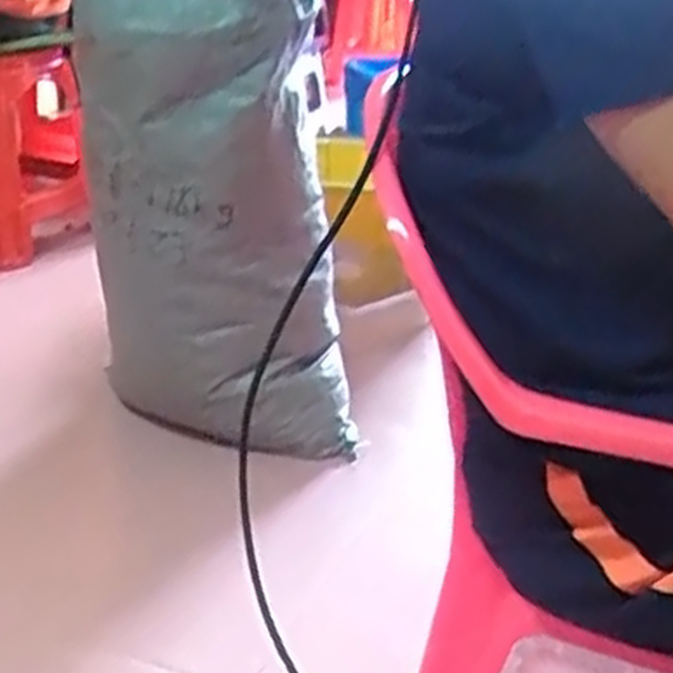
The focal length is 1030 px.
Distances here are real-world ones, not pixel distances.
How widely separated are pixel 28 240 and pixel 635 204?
1.943 meters

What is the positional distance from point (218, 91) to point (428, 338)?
63.2 cm

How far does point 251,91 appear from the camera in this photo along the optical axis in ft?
4.286

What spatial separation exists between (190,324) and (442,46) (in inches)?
34.47

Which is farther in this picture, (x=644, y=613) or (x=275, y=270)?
(x=275, y=270)

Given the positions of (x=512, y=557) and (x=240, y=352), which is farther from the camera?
(x=240, y=352)

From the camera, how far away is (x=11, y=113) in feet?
7.452

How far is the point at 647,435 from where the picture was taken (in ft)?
2.145

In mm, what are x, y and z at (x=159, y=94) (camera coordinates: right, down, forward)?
(-226, -309, 1323)

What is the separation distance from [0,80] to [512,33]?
5.754ft

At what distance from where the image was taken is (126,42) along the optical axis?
1322 millimetres

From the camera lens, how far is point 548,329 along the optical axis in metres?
0.699

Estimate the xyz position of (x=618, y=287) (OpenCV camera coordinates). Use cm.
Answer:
(18.6, -3.2, 67.5)

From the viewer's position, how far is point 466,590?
33.17 inches

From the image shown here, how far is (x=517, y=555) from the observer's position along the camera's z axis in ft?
2.538

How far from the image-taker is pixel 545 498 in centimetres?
73.4

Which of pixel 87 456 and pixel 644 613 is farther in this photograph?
pixel 87 456

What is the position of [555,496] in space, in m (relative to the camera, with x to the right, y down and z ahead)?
(0.155, 0.113, 0.729)

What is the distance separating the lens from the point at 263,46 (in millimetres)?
1303

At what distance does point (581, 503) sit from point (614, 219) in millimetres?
203

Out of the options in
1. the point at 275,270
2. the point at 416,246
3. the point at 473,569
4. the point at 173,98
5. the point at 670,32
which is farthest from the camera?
the point at 275,270

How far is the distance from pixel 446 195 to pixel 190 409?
37.35 inches

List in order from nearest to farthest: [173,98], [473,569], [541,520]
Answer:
1. [541,520]
2. [473,569]
3. [173,98]
